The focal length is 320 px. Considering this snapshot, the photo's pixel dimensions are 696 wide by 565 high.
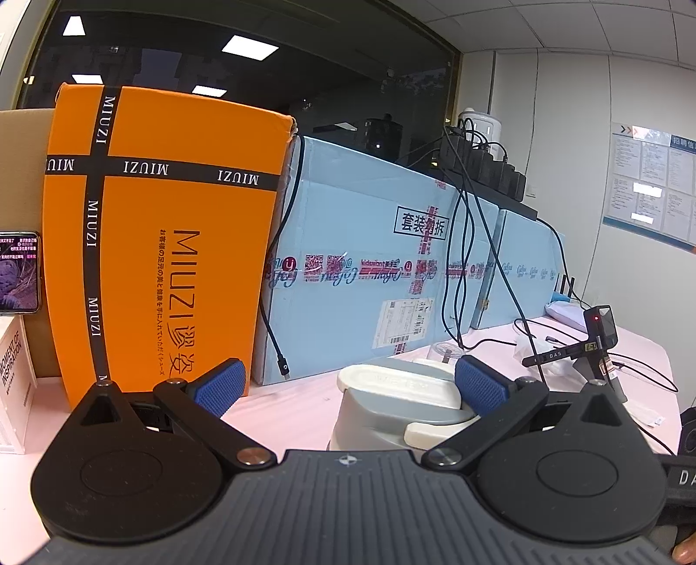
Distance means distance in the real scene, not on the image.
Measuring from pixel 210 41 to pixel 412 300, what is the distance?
361.9 cm

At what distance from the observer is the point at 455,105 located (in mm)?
2709

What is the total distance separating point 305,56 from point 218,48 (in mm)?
993

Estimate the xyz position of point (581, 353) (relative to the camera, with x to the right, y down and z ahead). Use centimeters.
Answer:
(42.0, 12.5, 47.0)

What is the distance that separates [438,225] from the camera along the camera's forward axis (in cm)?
50.6

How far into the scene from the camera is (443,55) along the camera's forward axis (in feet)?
8.352

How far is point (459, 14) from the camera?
6.135 ft

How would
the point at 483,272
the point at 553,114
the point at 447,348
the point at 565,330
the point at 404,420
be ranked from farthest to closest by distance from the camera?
the point at 553,114 > the point at 565,330 > the point at 483,272 > the point at 447,348 > the point at 404,420

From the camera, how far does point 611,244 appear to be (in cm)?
173.9

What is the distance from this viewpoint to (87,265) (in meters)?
0.198

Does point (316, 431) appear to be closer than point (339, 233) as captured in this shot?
Yes

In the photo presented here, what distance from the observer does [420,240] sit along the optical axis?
0.487 metres

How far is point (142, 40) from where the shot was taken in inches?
81.47

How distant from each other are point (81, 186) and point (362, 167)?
0.990 ft

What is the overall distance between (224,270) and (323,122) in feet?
13.868

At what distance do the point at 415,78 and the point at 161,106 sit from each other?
11.685 ft

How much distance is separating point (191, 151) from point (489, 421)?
0.855ft

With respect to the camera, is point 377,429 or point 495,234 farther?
point 495,234

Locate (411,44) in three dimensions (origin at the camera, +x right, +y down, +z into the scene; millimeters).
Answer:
(606, -2317, 2486)

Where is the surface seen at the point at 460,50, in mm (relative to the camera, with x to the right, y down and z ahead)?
(1111, -2347, 2503)

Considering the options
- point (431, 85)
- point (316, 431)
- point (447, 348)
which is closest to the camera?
point (316, 431)

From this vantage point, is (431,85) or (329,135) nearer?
(431,85)

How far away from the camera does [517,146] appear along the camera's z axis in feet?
7.494
